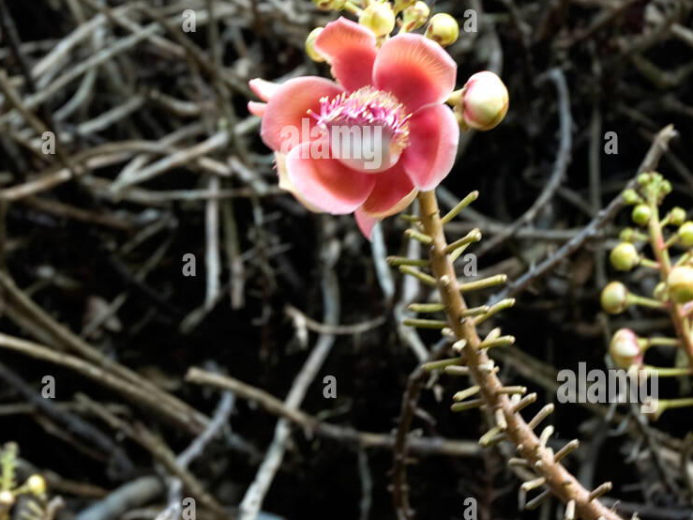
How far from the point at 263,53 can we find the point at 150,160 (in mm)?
173

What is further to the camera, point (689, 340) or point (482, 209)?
point (482, 209)

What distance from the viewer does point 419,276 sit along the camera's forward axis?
34 cm

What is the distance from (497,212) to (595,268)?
0.11 meters

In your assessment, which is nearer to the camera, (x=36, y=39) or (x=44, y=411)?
(x=44, y=411)

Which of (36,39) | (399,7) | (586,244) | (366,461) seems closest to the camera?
(399,7)

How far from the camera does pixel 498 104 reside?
0.35m

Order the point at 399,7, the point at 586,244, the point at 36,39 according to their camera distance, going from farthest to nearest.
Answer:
the point at 36,39
the point at 586,244
the point at 399,7

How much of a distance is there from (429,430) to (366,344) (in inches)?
3.7

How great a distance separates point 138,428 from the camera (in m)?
0.78

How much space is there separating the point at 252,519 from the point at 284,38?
0.50 meters

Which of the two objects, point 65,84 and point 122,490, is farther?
point 65,84

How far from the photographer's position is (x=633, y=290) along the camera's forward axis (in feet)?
2.76

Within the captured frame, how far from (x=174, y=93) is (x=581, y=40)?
46cm

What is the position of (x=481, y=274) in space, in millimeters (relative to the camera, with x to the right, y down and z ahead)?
(120, 12, 832)

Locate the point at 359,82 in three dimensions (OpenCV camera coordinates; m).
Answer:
(0.01, -0.07, 0.38)

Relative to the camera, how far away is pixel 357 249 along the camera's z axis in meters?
0.87

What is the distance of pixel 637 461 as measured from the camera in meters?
0.72

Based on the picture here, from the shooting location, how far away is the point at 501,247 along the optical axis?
79 centimetres

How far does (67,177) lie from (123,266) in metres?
0.10

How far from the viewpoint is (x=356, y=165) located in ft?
1.20

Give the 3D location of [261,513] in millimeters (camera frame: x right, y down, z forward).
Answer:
(-75, 222, 833)

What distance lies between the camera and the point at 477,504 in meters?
0.69
